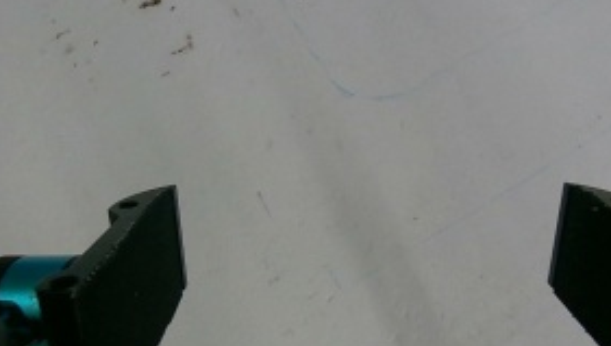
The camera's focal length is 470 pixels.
> Give the 3D distance separating the point at (507, 327) and the point at (83, 236). Use centimeters.
Somewhere around 22.5 centimeters.
> Guess how far the point at (344, 140) is from the lens. Use centimeters.
The point at (344, 140) sits about 25.2 centimeters away.
> Estimate the real-world distance between the point at (344, 140) and the point at (109, 179). Use centimeters.
Somewhere around 12.8 centimeters.
> Is the point at (109, 179) further away from the camera than the point at (151, 342)? (yes/no)
Yes
> Guess how far the point at (125, 20) is from the lens. Use centimeters.
Estimated at 26.8 centimeters.
